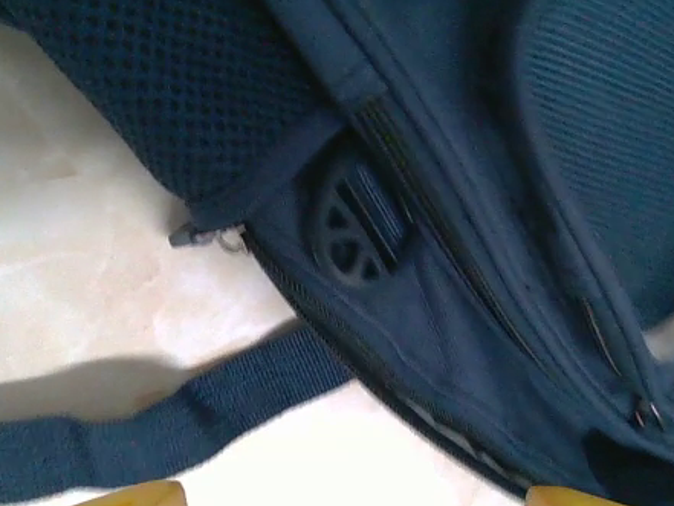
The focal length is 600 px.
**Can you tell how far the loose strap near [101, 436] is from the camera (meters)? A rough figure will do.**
0.16 meters

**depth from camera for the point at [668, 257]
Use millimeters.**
172 millimeters

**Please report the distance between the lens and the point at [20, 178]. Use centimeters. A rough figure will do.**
16 centimeters

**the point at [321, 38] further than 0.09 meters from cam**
Yes

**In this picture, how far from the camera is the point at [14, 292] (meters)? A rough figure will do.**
0.16 meters

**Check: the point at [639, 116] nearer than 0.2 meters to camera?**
Yes

